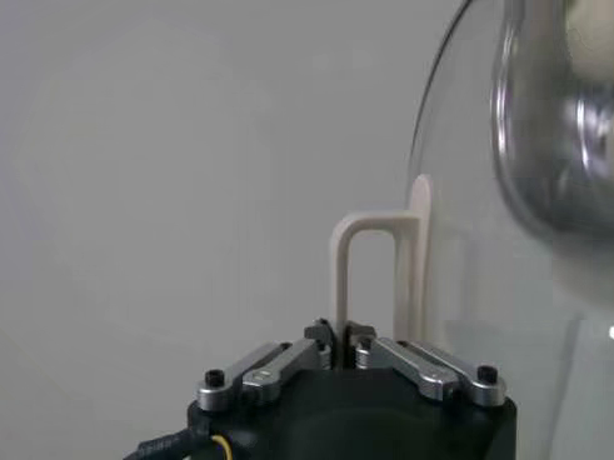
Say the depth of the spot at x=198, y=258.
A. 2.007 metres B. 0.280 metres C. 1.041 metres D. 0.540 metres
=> D
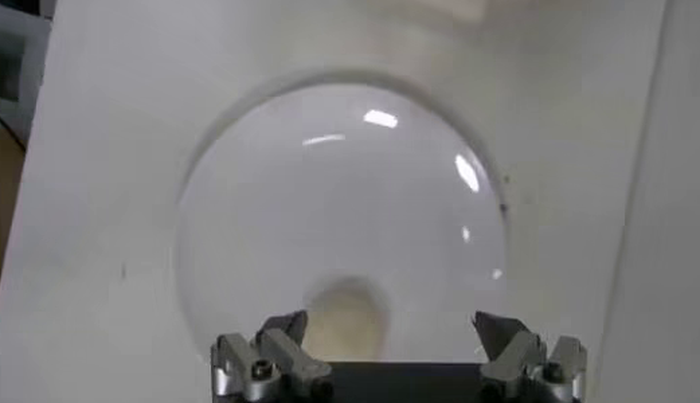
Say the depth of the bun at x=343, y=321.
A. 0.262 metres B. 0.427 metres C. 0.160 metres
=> B
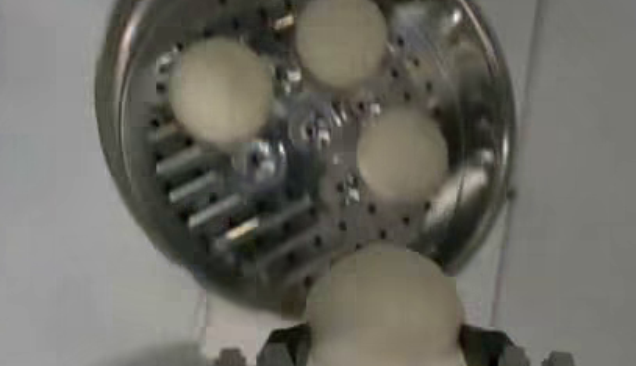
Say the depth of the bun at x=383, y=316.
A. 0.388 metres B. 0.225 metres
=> B
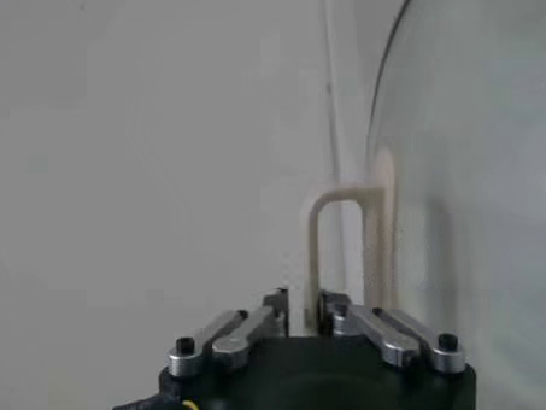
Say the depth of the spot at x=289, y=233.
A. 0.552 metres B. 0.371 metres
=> A
